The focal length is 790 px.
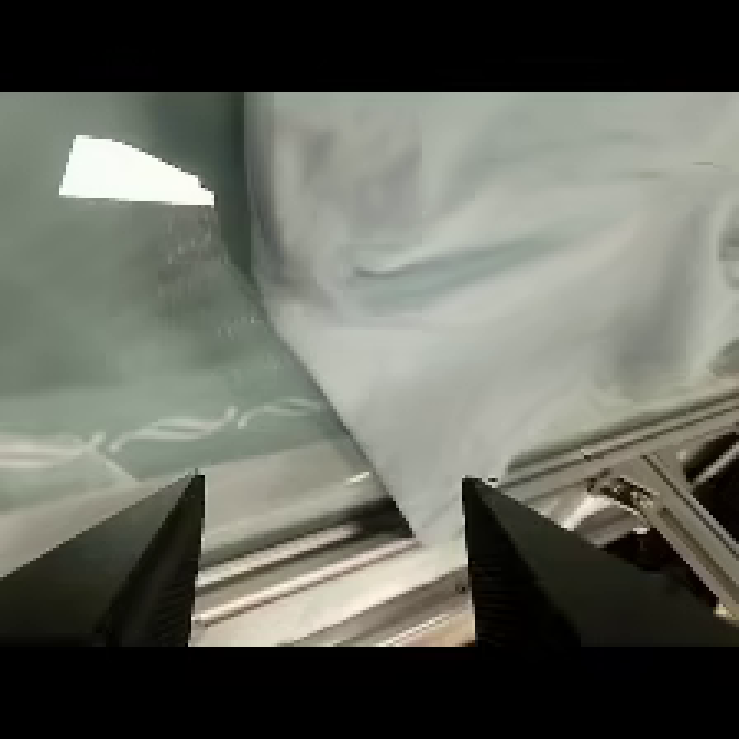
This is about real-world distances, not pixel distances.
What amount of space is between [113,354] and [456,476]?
0.699 ft

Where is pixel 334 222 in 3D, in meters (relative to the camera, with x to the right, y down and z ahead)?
(-0.002, -0.036, 0.177)

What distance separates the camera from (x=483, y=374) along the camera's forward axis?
0.923 feet

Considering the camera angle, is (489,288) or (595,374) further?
(595,374)

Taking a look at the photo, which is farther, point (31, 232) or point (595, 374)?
point (595, 374)

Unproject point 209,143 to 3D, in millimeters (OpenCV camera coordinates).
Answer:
(-24, -43, 143)

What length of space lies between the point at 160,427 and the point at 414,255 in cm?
7.8

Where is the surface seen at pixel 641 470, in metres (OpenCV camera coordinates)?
(0.159, 0.047, 0.425)

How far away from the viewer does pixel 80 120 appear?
0.415 ft

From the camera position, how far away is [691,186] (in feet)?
0.864

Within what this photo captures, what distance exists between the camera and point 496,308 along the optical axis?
0.252 meters

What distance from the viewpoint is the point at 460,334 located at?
25.2 centimetres

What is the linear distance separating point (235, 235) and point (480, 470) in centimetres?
22.6

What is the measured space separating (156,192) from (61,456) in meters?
0.075

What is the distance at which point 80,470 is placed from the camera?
7.67 inches

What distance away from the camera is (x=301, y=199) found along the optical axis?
6.50 inches

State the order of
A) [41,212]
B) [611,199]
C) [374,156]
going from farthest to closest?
[611,199] → [374,156] → [41,212]

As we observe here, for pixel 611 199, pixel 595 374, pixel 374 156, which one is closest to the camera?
pixel 374 156

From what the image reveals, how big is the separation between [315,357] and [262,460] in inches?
1.71

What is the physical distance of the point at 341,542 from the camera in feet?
1.080

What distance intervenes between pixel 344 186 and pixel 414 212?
0.027 m

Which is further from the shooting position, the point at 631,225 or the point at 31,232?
the point at 631,225

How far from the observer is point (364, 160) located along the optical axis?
6.54 inches
